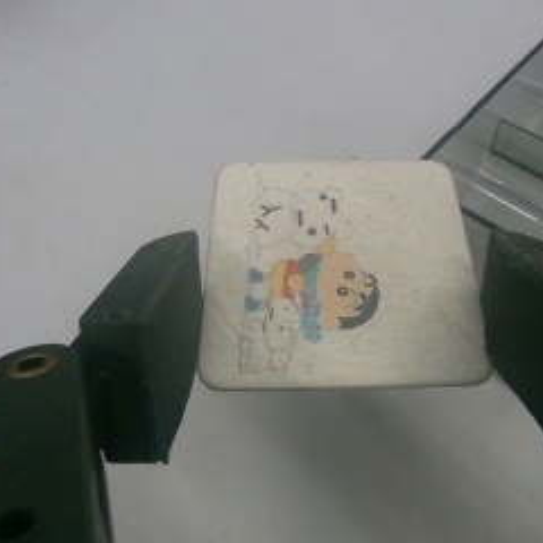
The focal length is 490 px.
What's the actual width across the small square card? A rough figure will do. 2 inches
